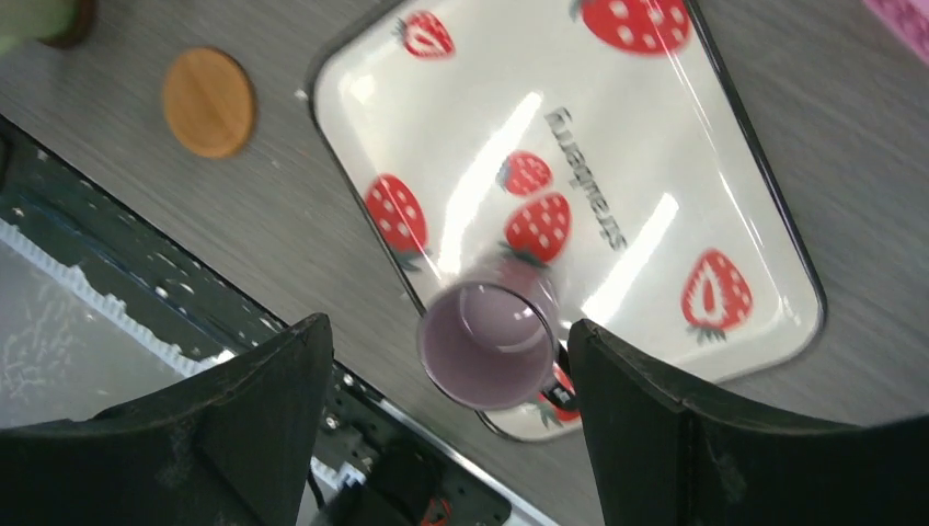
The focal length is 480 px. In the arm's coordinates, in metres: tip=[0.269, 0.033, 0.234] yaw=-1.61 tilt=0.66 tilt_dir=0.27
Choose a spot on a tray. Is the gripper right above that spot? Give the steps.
Tray: pixel (534, 123)
Going straight down, the gripper lands at: (520, 220)
Gap right in the picture ≈ 0.007 m
Gap up in the picture ≈ 0.071 m
Picture right, in the arm's axes = (cos(yaw), sin(yaw)) = (cos(-1.61), sin(-1.61)) = (-0.039, -0.999)
Picture up, in the arm's axes = (-sin(yaw), cos(yaw)) = (0.999, -0.039)
Move = gap right × picture right + gap up × picture up = 0.007 × (-0.039, -0.999) + 0.071 × (0.999, -0.039) = (0.071, -0.010) m
Target = tip + move = (0.269, 0.033) + (0.071, -0.010) = (0.340, 0.023) m
Length of the move = √(0.071² + (-0.010)²) = 0.072 m
Lined up (within 0.02 m)? 0.072 ≥ 0.02, so no
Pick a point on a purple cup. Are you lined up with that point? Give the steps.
Purple cup: pixel (489, 342)
Going straight down, the gripper lands at: (520, 220)
Gap right in the picture ≈ -0.023 m
Gap up in the picture ≈ -0.102 m
Picture right, in the arm's axes = (cos(yaw), sin(yaw)) = (cos(-1.61), sin(-1.61)) = (-0.039, -0.999)
Picture up, in the arm's axes = (-sin(yaw), cos(yaw)) = (0.999, -0.039)
Move = gap right × picture right + gap up × picture up = -0.023 × (-0.039, -0.999) + (-0.102) × (0.999, -0.039) = (-0.101, 0.027) m
Target = tip + move = (0.269, 0.033) + (-0.101, 0.027) = (0.168, 0.060) m
Length of the move = √((-0.101)² + 0.027²) = 0.105 m
Lined up (within 0.02 m)? 0.105 ≥ 0.02, so no
